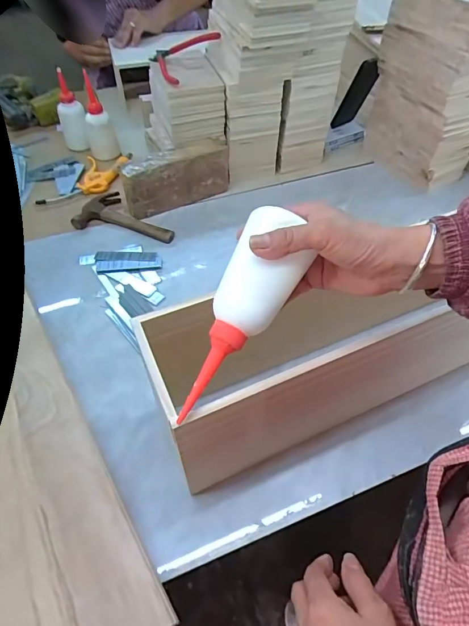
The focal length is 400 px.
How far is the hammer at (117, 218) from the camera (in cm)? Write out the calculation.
Edges: (71, 218), (174, 234)
Physical size across the view: about 19.9 cm
Size in the image = sqrt((174 - 71)^2 + (234 - 218)^2) = 104 px
Distance = focal length * physical size / size in the image = 400 * 19.9 / 104 = 76.5 cm
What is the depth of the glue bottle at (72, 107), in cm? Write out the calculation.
Edges: (59, 67), (76, 151)
Physical size across the view: about 18.5 cm
Size in the image = sqrt((76 - 59)^2 + (151 - 67)^2) = 86 px
Distance = focal length * physical size / size in the image = 400 * 18.5 / 86 = 86.0 cm
